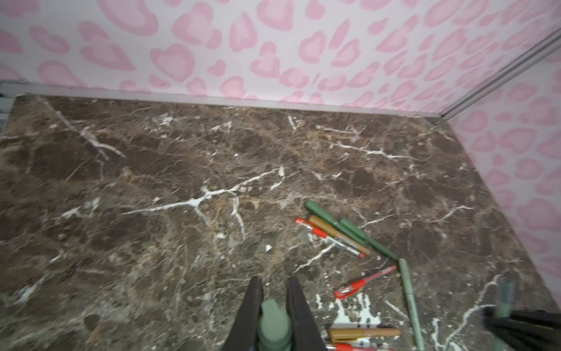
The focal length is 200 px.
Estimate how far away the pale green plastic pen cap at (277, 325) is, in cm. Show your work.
True size ≈ 1.1 cm
Edge pixels: (258, 325), (290, 325)
Apparent size = 290 - 258 = 32 px
Depth = focal length × true size / apparent size = 200 × 1.1 / 32 = 6.9 cm
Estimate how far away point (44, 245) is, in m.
0.251
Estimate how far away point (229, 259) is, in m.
0.310
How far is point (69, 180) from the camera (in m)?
0.287
